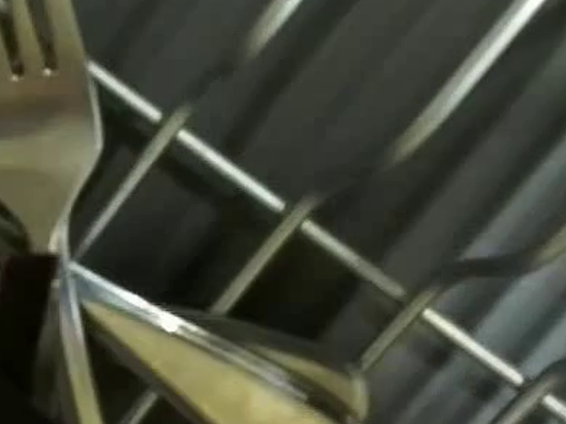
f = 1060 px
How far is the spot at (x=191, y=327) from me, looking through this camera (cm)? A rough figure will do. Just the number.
22

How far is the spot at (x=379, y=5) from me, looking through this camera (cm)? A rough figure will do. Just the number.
21

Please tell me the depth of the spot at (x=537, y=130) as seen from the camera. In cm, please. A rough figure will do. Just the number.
22

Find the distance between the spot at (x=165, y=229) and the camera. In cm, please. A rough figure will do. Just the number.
22

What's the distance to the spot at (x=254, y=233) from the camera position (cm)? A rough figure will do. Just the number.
22

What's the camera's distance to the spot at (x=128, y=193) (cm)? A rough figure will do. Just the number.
22

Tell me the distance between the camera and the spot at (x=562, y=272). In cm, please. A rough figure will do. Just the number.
23

